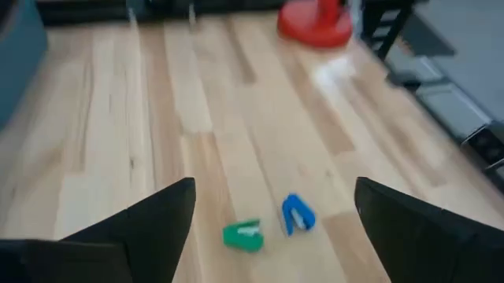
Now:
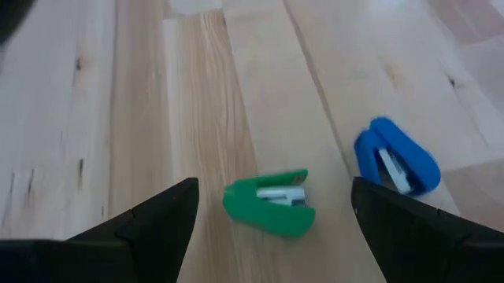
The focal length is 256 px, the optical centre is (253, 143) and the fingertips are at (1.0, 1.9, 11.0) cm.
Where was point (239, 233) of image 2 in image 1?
[229, 252]
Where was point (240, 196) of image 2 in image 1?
[229, 233]
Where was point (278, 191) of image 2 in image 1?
[246, 229]
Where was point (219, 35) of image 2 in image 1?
[212, 148]
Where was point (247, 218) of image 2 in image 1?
[233, 243]
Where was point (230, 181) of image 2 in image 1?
[224, 226]
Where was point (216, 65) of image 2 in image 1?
[212, 167]
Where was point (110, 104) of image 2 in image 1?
[154, 189]
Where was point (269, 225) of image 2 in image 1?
[243, 246]
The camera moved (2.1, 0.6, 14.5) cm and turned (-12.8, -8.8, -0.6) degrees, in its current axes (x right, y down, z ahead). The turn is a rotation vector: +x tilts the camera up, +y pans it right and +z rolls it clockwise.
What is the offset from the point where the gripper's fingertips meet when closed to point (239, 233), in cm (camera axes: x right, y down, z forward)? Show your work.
In image 1: (229, 252)
Lens distortion: small
Corrected for the turn = (229, 252) rotated by (12.8, 8.8, 0.6) degrees = (268, 189)
Disparity in y = 189 - 233 = -44 px
Pixels from centre = 189 - 143 = 46 px
Depth = (focal length * move down - pixels from centre * move ahead) / disparity = (256 * 0.6 - 46 * 14.5) / (-44) = (153.6 - 667) / (-44) = -513.4 / (-44) = 11.7 cm
Right of the camera = (x - centre x) * depth / focal length = (239 - 253) * 11.7 / 256 = -0.6 cm
Down from the camera = (y - centre y) * depth / focal length = (233 - 143) * 11.7 / 256 = 4.1 cm
Offset = (right, down, depth) - fingertips = (-0.6, 4.1, 11.7) - (1.0, 1.9, 11.0) = (-1.6, 2.2, 0.7) cm
Between the fingers? no
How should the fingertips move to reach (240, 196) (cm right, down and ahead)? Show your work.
In image 1: (229, 233)
Lens distortion: small
Corrected for the turn = (229, 233) rotated by (12.8, 8.8, 0.6) degrees = (268, 172)
Disparity in x = 268 - 240 = 28 px
Pixels from centre = 268 - 253 = 15 px
Depth = (focal length * move right - pixels from centre * move ahead) / disparity = (256 * 2.1 - 15 * 14.5) / 28 = (537.6 - 217.5) / 28 = 320.1 / 28 = 11.4 cm
Right of the camera = (x - centre x) * depth / focal length = (240 - 253) * 11.4 / 256 = -0.6 cm
Down from the camera = (y - centre y) * depth / focal length = (196 - 143) * 11.4 / 256 = 2.4 cm
Offset = (right, down, depth) - fingertips = (-0.6, 2.4, 11.4) - (1.0, 1.9, 11.0) = (-1.6, 0.5, 0.4) cm
Between the fingers? yes
